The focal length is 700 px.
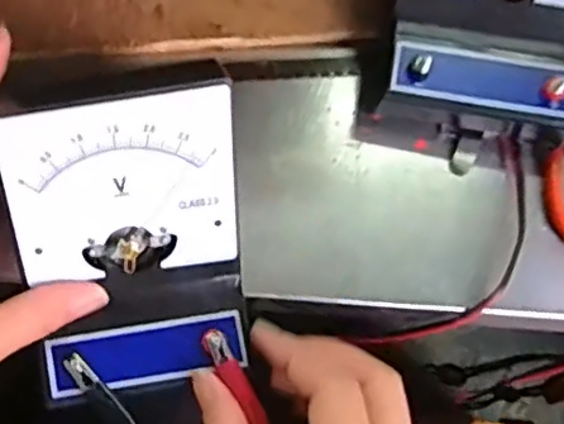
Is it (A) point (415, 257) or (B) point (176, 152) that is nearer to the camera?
(B) point (176, 152)

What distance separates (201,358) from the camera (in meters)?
0.306

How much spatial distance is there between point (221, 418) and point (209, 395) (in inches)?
0.44

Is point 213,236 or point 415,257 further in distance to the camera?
point 415,257

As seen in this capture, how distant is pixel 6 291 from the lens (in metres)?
0.278

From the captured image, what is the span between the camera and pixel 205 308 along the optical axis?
311 millimetres

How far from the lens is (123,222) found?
0.286 metres

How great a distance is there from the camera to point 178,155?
0.910 ft

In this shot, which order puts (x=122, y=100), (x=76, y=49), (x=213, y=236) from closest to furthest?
(x=122, y=100), (x=213, y=236), (x=76, y=49)

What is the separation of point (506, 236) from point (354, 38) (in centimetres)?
12.5

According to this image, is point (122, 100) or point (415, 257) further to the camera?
point (415, 257)

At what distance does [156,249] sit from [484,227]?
0.542 ft

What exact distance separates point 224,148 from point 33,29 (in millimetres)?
142

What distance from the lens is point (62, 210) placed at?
0.274m

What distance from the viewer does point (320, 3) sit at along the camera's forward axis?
0.388 m

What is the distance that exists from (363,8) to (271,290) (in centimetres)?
16.1

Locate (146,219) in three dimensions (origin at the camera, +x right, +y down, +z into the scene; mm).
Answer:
(-57, 3, 288)

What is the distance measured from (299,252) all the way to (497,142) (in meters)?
0.118

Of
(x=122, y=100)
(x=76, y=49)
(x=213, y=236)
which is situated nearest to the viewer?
(x=122, y=100)

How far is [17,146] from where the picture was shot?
0.254m

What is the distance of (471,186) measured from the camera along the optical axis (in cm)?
37.8

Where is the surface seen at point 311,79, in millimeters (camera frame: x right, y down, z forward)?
(12, -69, 381)

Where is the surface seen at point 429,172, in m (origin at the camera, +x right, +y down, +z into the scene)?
(0.070, -0.019, 0.378)
